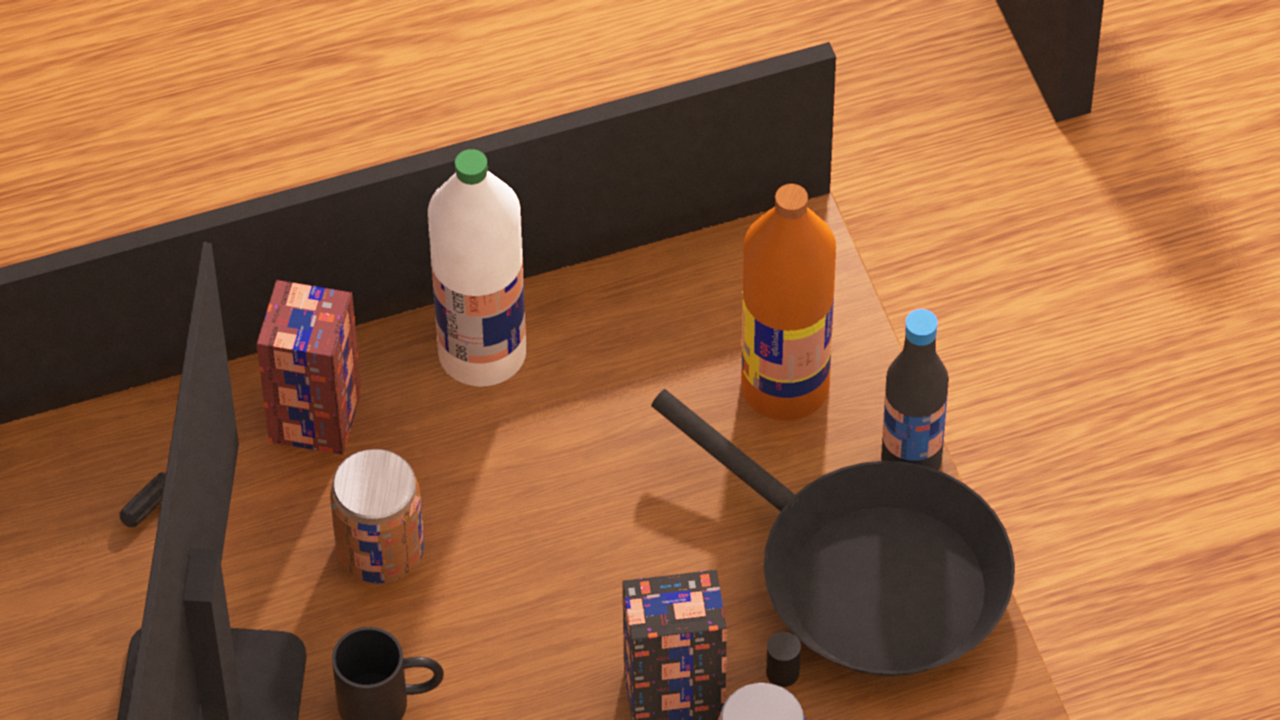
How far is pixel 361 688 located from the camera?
14.479ft

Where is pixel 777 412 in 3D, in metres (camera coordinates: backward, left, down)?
(-4.669, -0.135, 0.052)

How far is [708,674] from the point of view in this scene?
4.416 metres

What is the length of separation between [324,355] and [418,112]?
4.965ft

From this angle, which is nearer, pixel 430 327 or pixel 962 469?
pixel 430 327

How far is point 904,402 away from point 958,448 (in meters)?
1.190

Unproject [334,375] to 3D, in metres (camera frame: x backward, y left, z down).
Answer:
(-4.545, 0.292, 0.015)

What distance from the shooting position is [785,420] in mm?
4679

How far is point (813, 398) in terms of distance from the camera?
4.663 metres

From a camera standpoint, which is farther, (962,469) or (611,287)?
(962,469)

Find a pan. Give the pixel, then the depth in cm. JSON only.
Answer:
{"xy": [875, 557], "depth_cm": 458.4}

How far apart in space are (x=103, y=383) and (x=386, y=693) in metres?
0.517

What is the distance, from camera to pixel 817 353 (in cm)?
460.2

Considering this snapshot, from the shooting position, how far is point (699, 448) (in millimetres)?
4662

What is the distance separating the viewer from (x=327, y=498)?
463.1cm

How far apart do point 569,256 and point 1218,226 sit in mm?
1326

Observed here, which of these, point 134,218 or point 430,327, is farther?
point 134,218

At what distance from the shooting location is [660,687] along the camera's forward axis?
442.4cm
